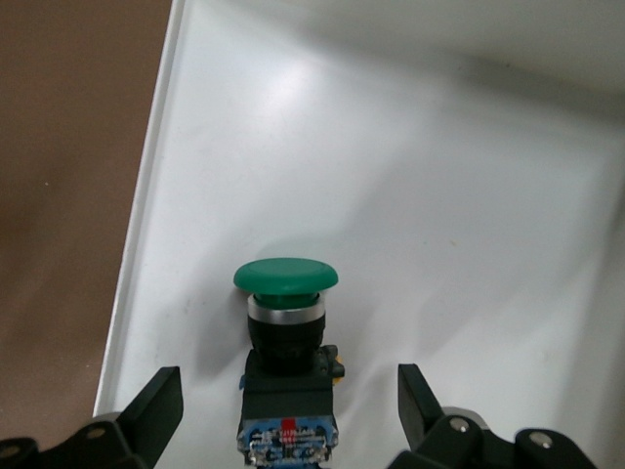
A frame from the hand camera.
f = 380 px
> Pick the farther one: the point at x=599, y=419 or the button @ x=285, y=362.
the point at x=599, y=419
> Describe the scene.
A push button with a green mushroom-shaped cap, a silver collar and a black body lies in a white tray or box. Two black gripper fingers reach in from the bottom corners of the view. A plain brown surface is visible on the left.
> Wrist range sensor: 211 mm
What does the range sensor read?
The wrist range sensor reads 211 mm.
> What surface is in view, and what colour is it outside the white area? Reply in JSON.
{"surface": "white tray or box with a raised edge", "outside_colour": "brown"}
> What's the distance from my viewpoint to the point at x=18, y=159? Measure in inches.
8.9 in
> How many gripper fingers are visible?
Two gripper fingers are visible.
